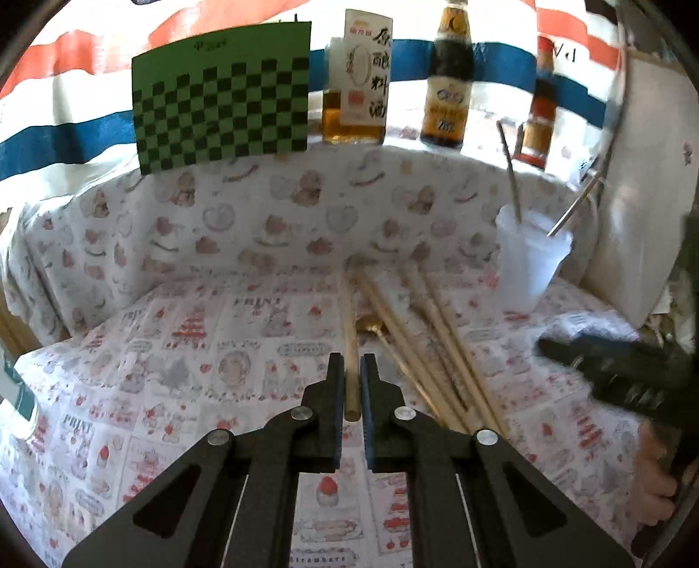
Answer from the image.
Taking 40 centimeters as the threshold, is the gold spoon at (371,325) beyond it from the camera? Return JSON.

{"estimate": false}

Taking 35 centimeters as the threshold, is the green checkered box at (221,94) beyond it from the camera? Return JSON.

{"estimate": false}

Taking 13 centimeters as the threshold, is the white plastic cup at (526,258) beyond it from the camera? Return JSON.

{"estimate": true}

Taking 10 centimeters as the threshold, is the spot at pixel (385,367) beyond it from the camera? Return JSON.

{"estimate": true}

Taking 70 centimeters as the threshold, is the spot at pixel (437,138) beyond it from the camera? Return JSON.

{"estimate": false}

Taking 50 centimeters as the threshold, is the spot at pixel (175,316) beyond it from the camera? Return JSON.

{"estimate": false}

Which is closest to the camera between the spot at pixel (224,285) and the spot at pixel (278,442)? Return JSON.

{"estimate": "spot at pixel (278,442)"}

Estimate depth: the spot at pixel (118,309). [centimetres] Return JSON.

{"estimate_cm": 28.4}

